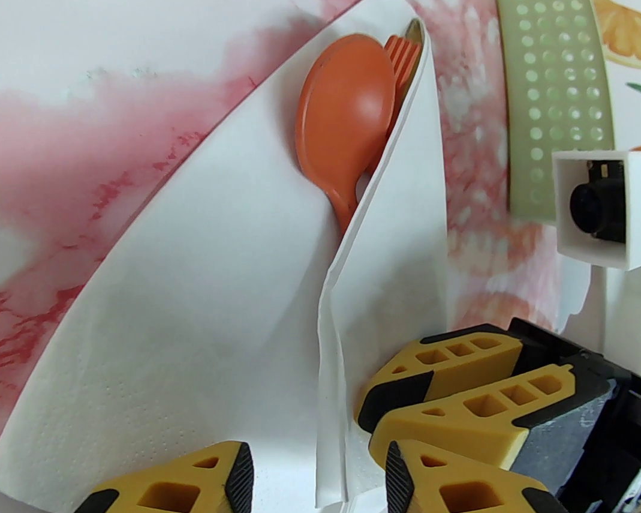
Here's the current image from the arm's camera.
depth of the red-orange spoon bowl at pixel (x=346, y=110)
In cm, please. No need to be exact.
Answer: Roughly 11 centimetres.
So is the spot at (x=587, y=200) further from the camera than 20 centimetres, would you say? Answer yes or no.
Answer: No.
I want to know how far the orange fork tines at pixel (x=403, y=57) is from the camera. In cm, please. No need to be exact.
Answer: Roughly 12 centimetres.
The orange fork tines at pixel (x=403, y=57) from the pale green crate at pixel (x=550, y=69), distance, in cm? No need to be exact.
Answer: Roughly 19 centimetres.
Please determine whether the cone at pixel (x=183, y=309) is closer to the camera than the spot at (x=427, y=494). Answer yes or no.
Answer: No.
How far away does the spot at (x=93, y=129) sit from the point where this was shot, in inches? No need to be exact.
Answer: Roughly 3 inches.
